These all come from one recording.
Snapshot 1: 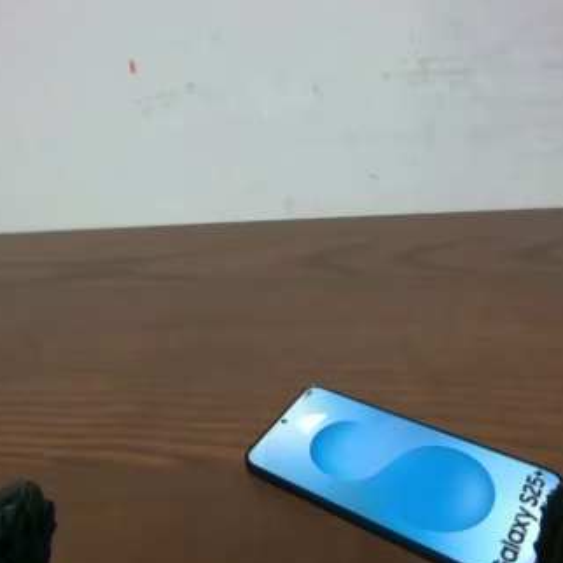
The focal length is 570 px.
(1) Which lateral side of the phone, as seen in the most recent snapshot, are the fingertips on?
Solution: left
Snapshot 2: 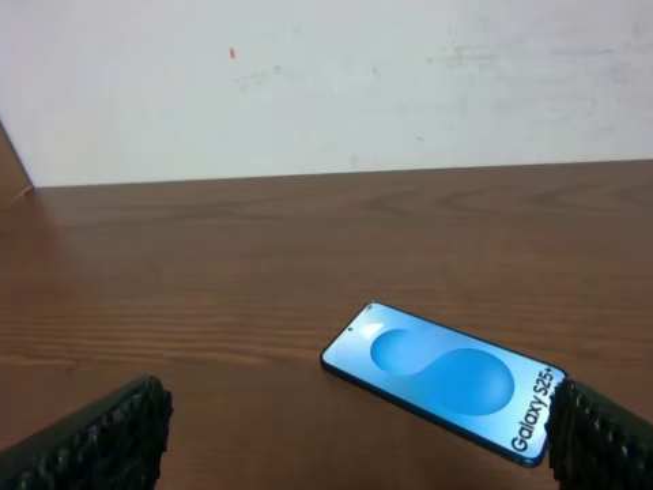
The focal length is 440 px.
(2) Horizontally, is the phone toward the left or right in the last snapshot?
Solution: right
